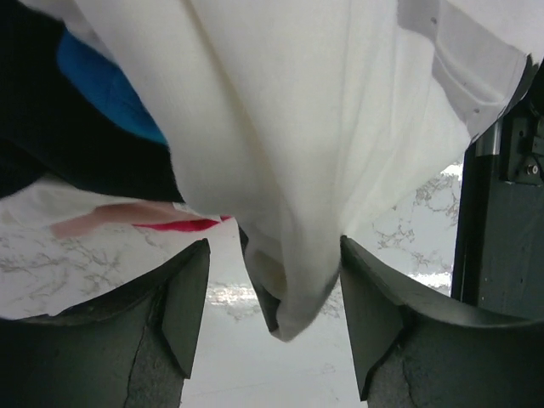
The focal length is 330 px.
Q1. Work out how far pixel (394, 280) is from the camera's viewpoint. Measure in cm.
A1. ~9.4 centimetres

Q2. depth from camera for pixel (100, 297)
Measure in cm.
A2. ~8.6 centimetres

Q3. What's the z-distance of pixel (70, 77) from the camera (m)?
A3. ~0.095 metres

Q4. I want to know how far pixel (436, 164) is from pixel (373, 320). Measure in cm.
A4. ~8.5 centimetres

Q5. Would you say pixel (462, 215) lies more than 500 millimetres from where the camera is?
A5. No

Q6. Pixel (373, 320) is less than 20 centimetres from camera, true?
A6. Yes

